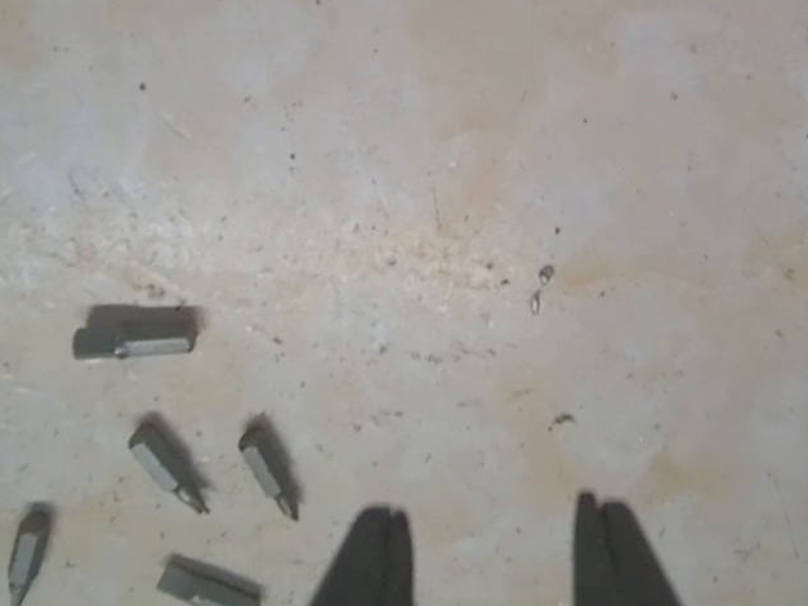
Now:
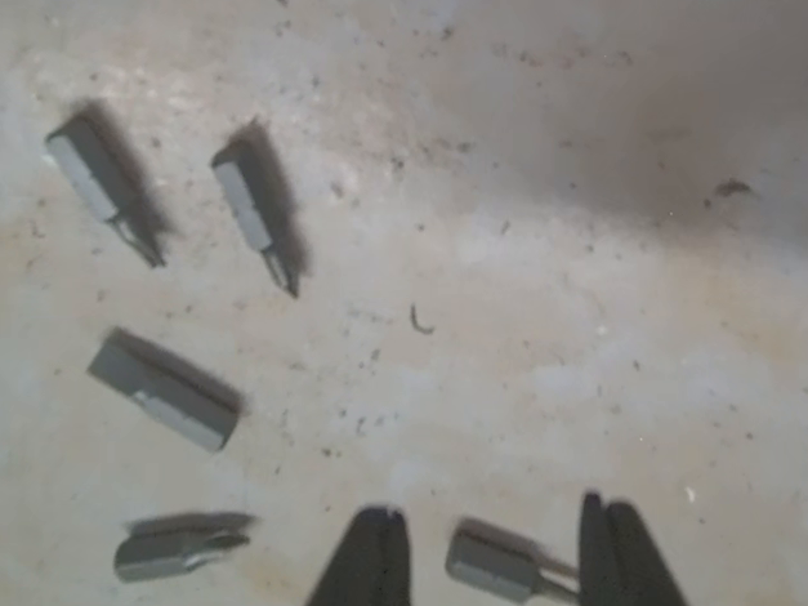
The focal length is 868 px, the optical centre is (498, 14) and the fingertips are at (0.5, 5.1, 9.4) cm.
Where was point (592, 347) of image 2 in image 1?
[489, 523]
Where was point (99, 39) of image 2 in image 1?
[160, 375]
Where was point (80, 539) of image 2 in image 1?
out of view
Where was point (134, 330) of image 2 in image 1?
[186, 554]
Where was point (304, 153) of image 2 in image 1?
[296, 429]
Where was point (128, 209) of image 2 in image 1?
[182, 478]
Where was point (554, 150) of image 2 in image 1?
[454, 409]
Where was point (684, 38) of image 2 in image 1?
[525, 338]
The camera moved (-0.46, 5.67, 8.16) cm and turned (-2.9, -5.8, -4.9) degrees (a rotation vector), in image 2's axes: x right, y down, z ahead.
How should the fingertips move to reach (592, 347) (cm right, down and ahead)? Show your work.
In image 1: (489, 523)
Lens distortion: small, but non-square pixels can throw off triangulation
Depth ~ 13.4 cm
Right of the camera ~ 1.4 cm
Down from the camera ~ 4.8 cm
Offset = (right, down, depth) - fingertips = (1.4, 4.8, 13.4) - (0.5, 5.1, 9.4) = (0.9, -0.3, 4.0) cm
Between the fingers? no
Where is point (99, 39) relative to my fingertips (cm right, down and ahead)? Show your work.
In image 1: (160, 375)
Lens distortion: small, but non-square pixels can throw off triangulation
Depth ~ 12.4 cm
Right of the camera = (x - centre x) * depth / focal length = (99 - 498) * 12.4 / 868 = -5.7 cm
Down from the camera = (y - centre y) * depth / focal length = (39 - 14) * 12.4 / 868 = 0.4 cm
Offset = (right, down, depth) - fingertips = (-5.7, 0.4, 12.4) - (0.5, 5.1, 9.4) = (-6.2, -4.7, 3.0) cm
Between the fingers? no
